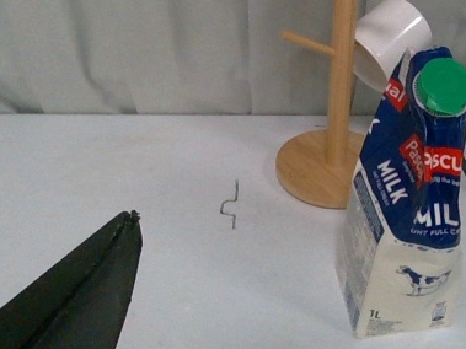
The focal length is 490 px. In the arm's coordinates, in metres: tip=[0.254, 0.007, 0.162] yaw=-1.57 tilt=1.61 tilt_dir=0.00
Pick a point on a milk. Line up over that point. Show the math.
Milk: at (408, 204)
Going straight down, the gripper lands: below the picture
Error right in the picture ≈ 0.068 m
Error up in the picture ≈ 0.156 m
Picture right, in the arm's axes = (cos(yaw), sin(yaw)) = (cos(-1.57), sin(-1.57)) = (0.001, -1.000)
Picture up, in the arm's axes = (-sin(yaw), cos(yaw)) = (1.000, 0.001)
Move = error right × picture right + error up × picture up = 0.068 × (0.001, -1.000) + 0.156 × (1.000, 0.001) = (0.156, -0.068) m
Target = tip + move = (0.254, 0.007) + (0.156, -0.068) = (0.410, -0.061) m
Length of the move = √(0.156² + (-0.068)²) = 0.170 m
Lined up before the move (within 0.02 m)? 0.170 ≥ 0.02, so no
